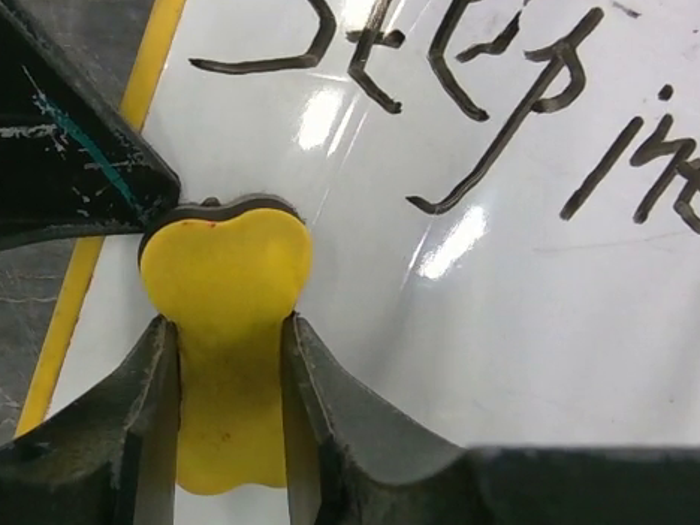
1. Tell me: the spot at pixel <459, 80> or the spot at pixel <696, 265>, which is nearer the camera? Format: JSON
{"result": "spot at pixel <459, 80>"}
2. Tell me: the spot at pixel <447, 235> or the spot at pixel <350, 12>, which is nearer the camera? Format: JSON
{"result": "spot at pixel <350, 12>"}
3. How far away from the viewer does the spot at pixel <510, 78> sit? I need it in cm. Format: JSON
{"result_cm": 15.3}
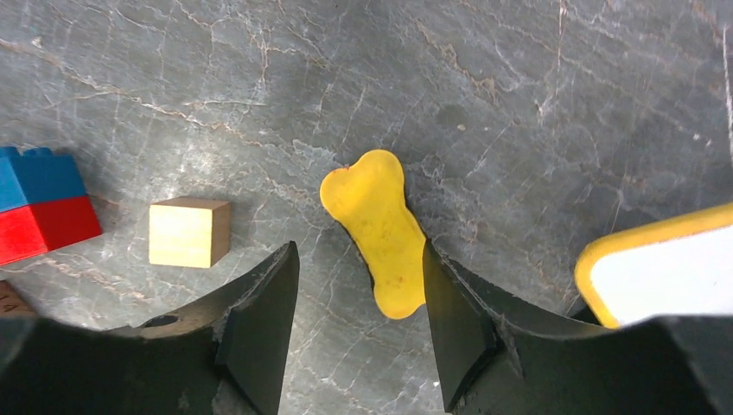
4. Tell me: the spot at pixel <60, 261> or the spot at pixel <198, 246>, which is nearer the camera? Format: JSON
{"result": "spot at pixel <198, 246>"}
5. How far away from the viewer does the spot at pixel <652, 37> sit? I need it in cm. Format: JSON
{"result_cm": 17.0}
